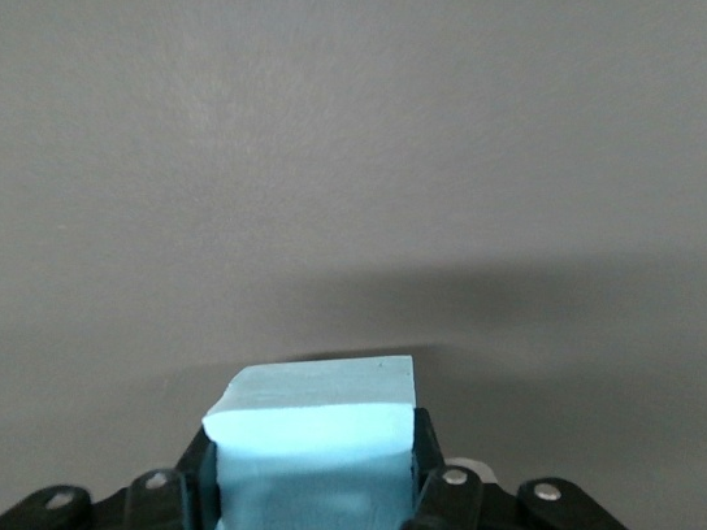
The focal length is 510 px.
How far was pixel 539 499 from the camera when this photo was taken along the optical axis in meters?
0.105

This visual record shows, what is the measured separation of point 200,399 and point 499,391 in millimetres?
135

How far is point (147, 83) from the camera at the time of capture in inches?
8.50

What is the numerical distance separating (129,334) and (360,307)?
0.349 ft

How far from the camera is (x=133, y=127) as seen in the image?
8.59 inches

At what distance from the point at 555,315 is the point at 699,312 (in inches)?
2.44

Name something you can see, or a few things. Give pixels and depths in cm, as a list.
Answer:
- blue block [316,435]: 13.8 cm

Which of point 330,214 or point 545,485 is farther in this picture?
point 330,214

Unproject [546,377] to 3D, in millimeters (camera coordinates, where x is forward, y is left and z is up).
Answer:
(222, -85, -50)

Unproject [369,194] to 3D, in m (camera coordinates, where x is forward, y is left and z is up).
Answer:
(0.217, -0.007, 0.030)

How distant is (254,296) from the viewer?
0.224 metres

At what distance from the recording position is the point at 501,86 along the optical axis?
0.210 meters

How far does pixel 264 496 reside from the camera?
5.47 inches

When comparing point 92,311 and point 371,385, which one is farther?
point 92,311

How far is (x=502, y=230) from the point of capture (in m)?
0.216

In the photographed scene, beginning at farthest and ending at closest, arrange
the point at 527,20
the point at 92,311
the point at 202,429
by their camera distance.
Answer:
the point at 92,311
the point at 527,20
the point at 202,429

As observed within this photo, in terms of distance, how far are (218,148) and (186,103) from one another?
2.4 centimetres

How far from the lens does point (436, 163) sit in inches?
8.45
